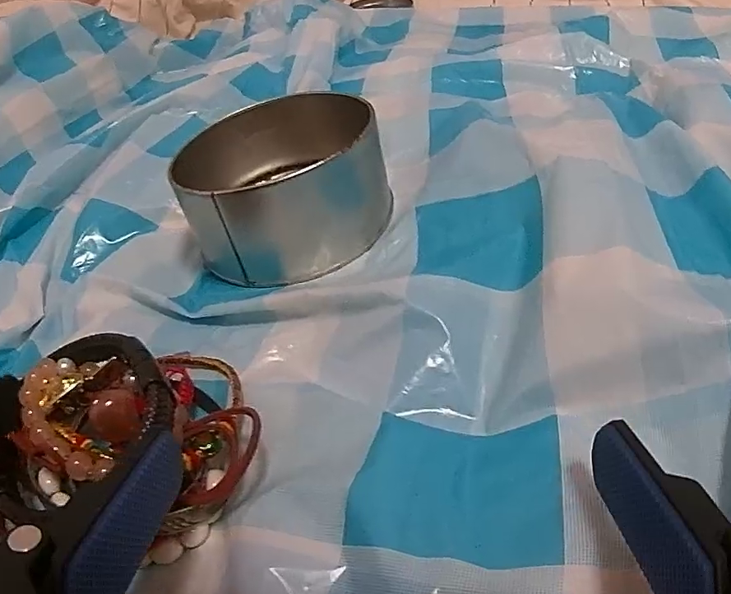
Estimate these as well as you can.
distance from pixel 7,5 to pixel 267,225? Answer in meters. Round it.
0.58
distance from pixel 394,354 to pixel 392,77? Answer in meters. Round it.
0.29
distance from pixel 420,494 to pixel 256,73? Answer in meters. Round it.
0.39
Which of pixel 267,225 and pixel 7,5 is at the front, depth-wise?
pixel 267,225
